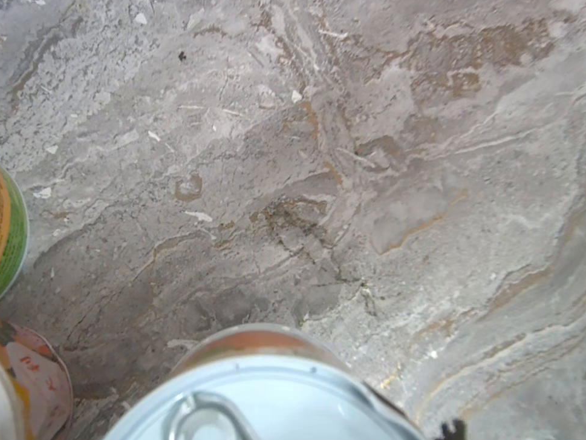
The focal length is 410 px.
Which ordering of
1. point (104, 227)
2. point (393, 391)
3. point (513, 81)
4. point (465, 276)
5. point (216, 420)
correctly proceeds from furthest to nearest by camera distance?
point (513, 81) > point (465, 276) > point (393, 391) > point (104, 227) > point (216, 420)

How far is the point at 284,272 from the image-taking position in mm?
197

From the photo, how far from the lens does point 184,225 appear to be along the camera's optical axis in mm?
188

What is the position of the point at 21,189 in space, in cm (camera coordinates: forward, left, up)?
(17.0, 11.9, 1.2)

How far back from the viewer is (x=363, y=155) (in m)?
0.224

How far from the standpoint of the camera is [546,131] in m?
0.267

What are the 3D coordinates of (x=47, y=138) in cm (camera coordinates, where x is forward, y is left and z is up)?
(17.7, 11.2, 3.4)

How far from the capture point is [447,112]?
9.75 inches

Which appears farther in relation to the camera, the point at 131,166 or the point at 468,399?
the point at 468,399

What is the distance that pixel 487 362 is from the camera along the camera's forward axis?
0.220m

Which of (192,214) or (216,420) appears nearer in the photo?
(216,420)

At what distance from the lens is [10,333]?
138 mm

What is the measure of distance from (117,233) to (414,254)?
0.490 feet

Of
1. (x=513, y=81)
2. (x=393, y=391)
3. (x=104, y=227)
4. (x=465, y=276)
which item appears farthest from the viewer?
(x=513, y=81)

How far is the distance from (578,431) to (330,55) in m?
0.232

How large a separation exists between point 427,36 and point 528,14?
8.3 cm

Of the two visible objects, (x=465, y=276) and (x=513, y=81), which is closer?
(x=465, y=276)

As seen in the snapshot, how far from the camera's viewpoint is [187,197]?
0.191m

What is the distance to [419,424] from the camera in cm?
20.2

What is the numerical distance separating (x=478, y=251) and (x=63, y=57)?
233 millimetres

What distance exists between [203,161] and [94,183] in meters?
0.051

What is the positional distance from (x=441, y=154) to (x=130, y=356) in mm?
191

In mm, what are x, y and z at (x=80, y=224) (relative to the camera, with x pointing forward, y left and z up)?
(174, 95, -2)
